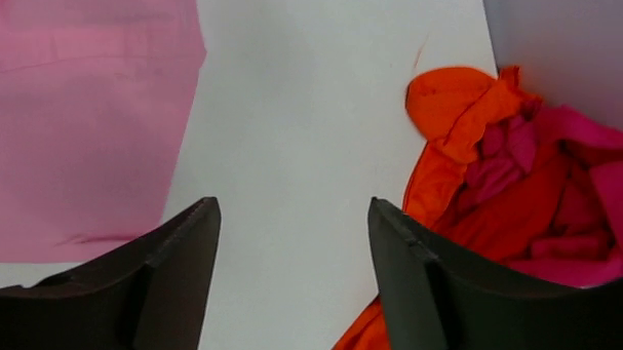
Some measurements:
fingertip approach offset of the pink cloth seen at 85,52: 5.6 in
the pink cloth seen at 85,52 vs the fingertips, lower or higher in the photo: higher
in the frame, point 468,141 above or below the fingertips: above
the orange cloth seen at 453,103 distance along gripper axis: 11.8 in
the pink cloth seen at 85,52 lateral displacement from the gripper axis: left by 5.5 in
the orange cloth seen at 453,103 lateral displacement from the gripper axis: right by 8.0 in
